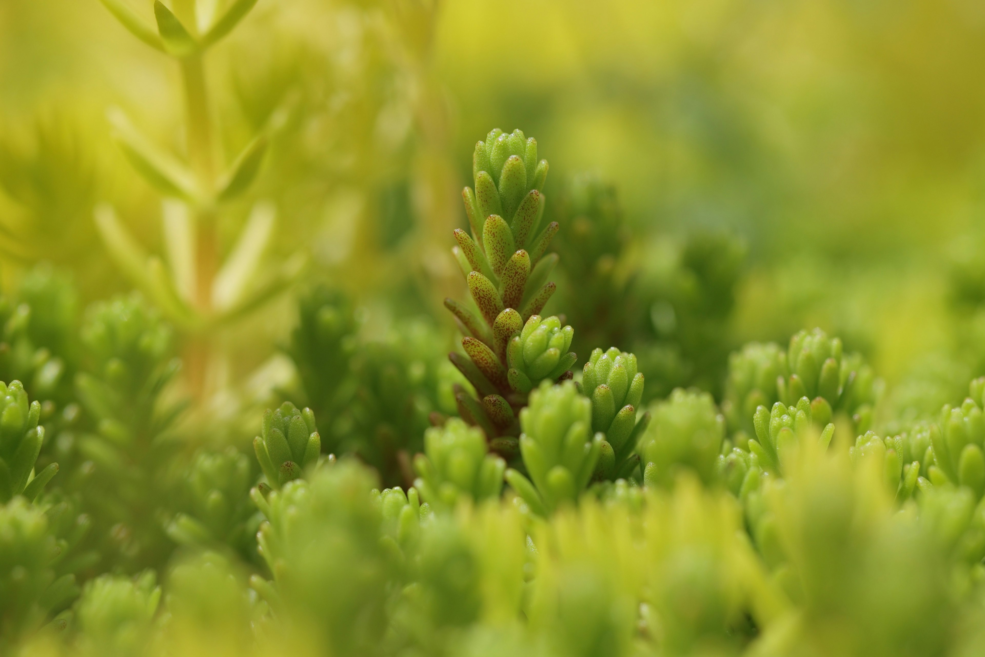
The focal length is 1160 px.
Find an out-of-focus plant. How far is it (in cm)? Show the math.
Location: (127, 426)
Edge pixels: (125, 297), (135, 566)
Apparent size = sqrt((135 - 125)**2 + (566 - 297)**2) = 269 px
True size ~ 2.5 cm
Distance = focal length * true size / apparent size = 1160 * 2.5 / 269 = 10.8 cm
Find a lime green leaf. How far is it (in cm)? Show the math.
Location: (243, 257)
Edge pixels: (218, 309), (271, 204)
Apparent size = sqrt((271 - 218)**2 + (309 - 204)**2) = 118 px
True size ~ 1.3 cm
Distance = focal length * true size / apparent size = 1160 * 1.3 / 118 = 12.8 cm
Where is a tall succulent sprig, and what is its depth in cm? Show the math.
Location: (507, 283)
Edge pixels: (507, 135), (507, 433)
Apparent size = 433 - 135 = 298 px
True size ~ 2.4 cm
Distance = focal length * true size / apparent size = 1160 * 2.4 / 298 = 9.3 cm
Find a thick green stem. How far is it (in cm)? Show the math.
Location: (202, 214)
Edge pixels: (199, 54), (202, 394)
Apparent size = sqrt((202 - 199)**2 + (394 - 54)**2) = 340 px
True size ~ 3.4 cm
Distance = focal length * true size / apparent size = 1160 * 3.4 / 340 = 11.6 cm
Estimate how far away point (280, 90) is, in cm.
13.2
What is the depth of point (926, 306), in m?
0.14
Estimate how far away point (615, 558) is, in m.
0.08
